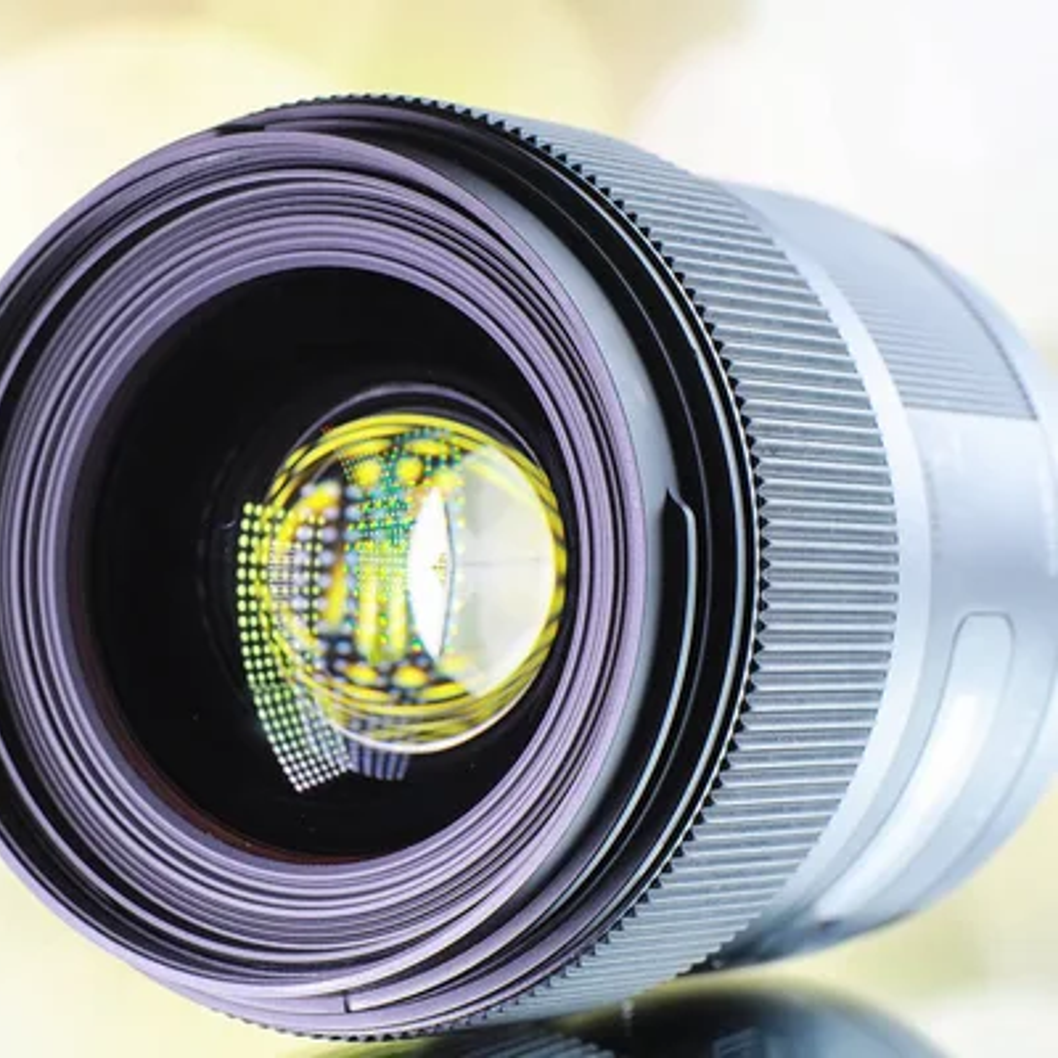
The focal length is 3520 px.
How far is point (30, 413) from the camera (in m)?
0.304
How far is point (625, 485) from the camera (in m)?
0.261
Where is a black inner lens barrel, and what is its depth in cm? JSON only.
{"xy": [197, 559], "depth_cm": 31.9}
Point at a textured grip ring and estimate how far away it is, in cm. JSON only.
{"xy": [797, 572], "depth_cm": 27.1}
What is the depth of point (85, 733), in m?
0.301
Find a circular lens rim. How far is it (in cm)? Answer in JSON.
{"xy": [9, 771], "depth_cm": 30.0}
